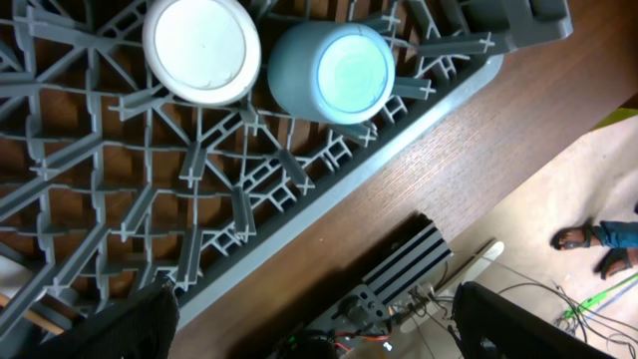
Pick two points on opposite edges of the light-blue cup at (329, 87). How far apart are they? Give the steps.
True size ≈ 5.5 cm
Edge pixels: (328, 122), (333, 23)
Size in pixels = √((333 - 328)² + (122 - 23)²) = 99 px
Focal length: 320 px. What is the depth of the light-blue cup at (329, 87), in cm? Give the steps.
Distance from the camera = focal length × true size / size in pixels = 320 × 5.5 / 99 = 17.8 cm
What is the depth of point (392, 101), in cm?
30.4
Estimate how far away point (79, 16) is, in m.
0.223
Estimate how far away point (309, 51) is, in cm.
18.4
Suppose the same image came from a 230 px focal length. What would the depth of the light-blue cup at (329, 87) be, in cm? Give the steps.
Distance from the camera = focal length × true size / size in pixels = 230 × 5.5 / 99 = 12.8 cm
